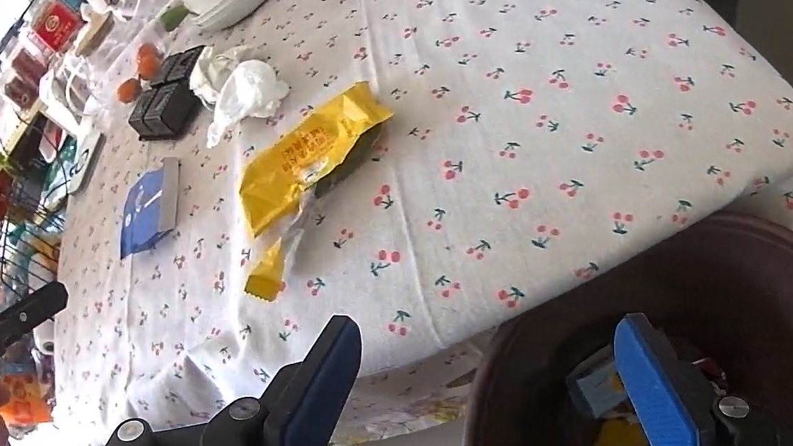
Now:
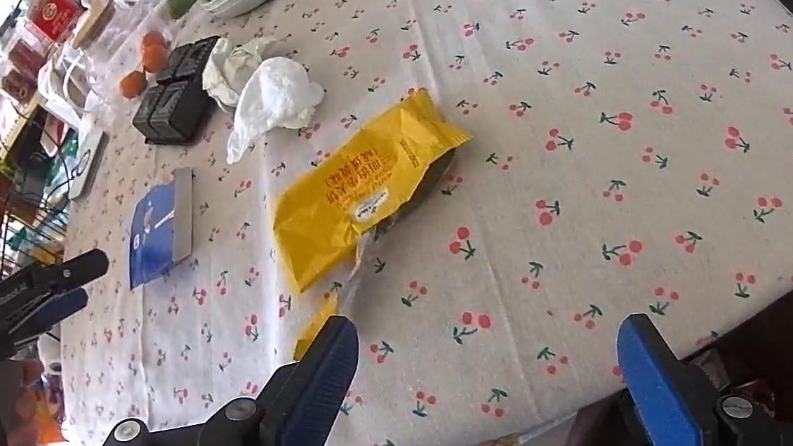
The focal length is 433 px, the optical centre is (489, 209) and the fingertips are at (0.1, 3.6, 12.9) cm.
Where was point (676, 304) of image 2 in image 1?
[557, 239]
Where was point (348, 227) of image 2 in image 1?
[295, 187]
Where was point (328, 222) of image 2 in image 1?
[282, 186]
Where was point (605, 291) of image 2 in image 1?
[495, 229]
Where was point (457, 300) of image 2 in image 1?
[375, 241]
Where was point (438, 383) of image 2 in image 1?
[356, 308]
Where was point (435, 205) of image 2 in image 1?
[366, 169]
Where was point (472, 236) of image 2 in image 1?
[392, 191]
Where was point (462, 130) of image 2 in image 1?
[391, 110]
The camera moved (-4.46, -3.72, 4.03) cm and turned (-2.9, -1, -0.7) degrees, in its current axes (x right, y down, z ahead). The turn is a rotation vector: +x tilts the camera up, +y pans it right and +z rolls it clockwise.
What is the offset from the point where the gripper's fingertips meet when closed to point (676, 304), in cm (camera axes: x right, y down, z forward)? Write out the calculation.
Same point in image 1: (557, 239)
Lens distortion: too large to triangulate
Estimated depth ≈ 17.4 cm
Right of the camera ≈ 8.2 cm
Down from the camera ≈ 4.2 cm
Offset = (right, down, depth) - fingertips = (8.2, 4.2, 17.4) - (0.1, 3.6, 12.9) = (8.1, 0.6, 4.5) cm
Is that point where the fingertips would close? no
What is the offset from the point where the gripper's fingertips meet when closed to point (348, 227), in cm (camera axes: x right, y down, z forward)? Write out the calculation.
Same point in image 1: (295, 187)
Lens distortion: small
Corrected for the turn = (295, 187) rotated by (2.9, 1, 0.7) degrees = (304, 163)
Disparity in y = 163 - 227 = -64 px
Pixels from centre = 163 - 209 = -46 px
Depth = (focal length × move down - pixels from centre × move ahead) / disparity = (433 × (-3.72) - (-46) × 4.03) / (-64) = (-1610.76 - (-185.38)) / (-64) = -1425.38 / (-64) = 22.3 cm
Right of the camera ≈ -7.5 cm
Down from the camera ≈ 1.0 cm
Offset = (right, down, depth) - fingertips = (-7.5, 1.0, 22.3) - (0.1, 3.6, 12.9) = (-7.6, -2.6, 9.4) cm
Is that point where the fingertips would close? no
